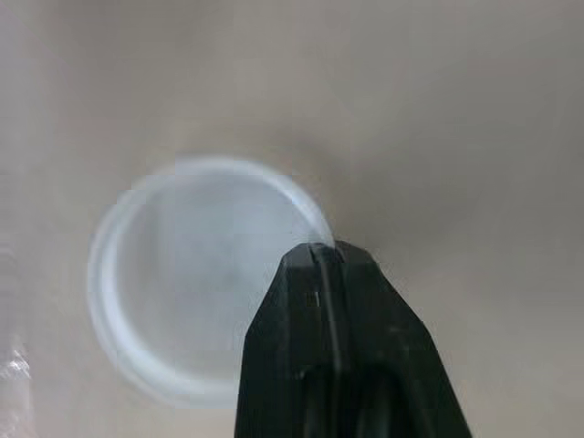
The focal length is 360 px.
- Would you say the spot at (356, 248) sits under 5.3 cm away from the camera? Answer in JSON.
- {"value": false}
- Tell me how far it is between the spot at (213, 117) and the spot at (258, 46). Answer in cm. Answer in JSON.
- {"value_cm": 2.2}
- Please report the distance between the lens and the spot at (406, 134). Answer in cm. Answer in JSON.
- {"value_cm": 9.0}
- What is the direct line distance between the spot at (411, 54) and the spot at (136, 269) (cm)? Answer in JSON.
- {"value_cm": 9.6}
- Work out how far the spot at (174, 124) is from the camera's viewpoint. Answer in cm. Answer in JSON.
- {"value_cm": 9.8}
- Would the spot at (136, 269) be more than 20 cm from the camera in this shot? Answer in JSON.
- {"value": false}
